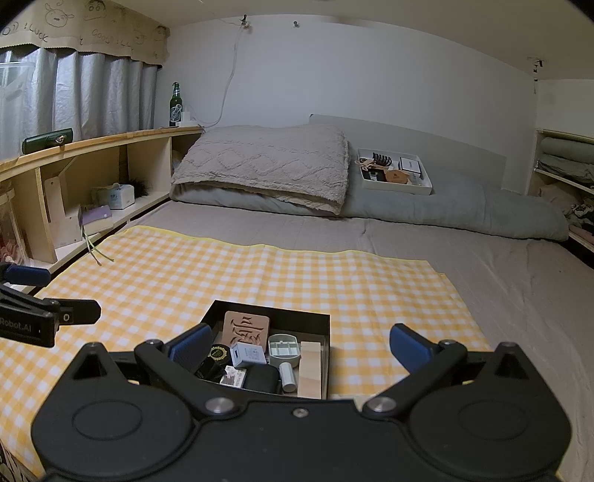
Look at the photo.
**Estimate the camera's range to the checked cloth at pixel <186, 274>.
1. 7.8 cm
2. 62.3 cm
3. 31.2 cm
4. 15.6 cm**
2. 62.3 cm

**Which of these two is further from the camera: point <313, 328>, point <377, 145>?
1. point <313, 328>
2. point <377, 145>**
2. point <377, 145>

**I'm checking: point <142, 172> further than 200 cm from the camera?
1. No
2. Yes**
1. No

